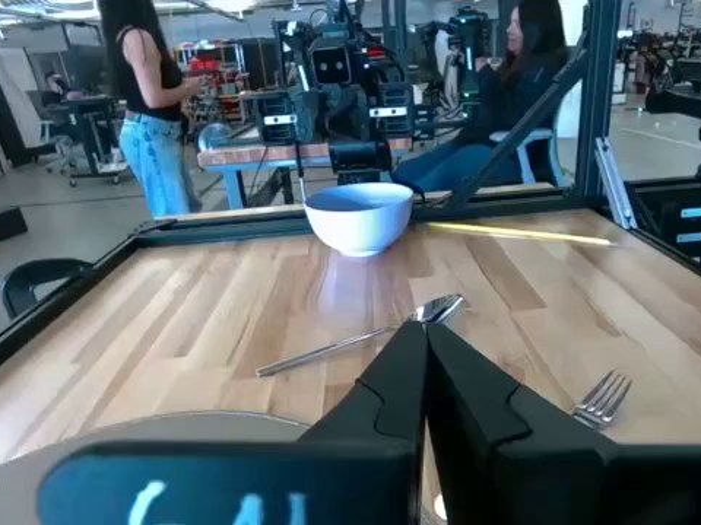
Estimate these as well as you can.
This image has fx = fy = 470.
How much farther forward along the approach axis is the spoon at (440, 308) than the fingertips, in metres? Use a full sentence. The approach depth from the fingertips to the spoon at (440, 308) is about 0.330 m.
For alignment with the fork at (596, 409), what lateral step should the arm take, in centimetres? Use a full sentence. Measured left/right from the fingertips, the fork at (596, 409) sits 13.8 cm right.
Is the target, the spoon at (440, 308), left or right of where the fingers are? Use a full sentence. The spoon at (440, 308) lies to the gripper's right.
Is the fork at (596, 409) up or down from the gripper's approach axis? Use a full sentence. In the gripper's frame, the vertical direction toward the fork at (596, 409) is down.
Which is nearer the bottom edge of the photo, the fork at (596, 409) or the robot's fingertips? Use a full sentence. The fork at (596, 409) is closer to the bottom edge than the robot's fingertips.
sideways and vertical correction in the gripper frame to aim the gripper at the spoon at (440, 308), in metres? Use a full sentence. The sideways and vertical offset from the gripper's axis to the spoon at (440, 308) is 0.040 m right and 0.142 m down.
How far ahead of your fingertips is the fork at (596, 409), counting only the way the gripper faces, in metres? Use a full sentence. Along the gripper's pointing direction, the fork at (596, 409) lies ahead of the fingertips by 0.185 m.
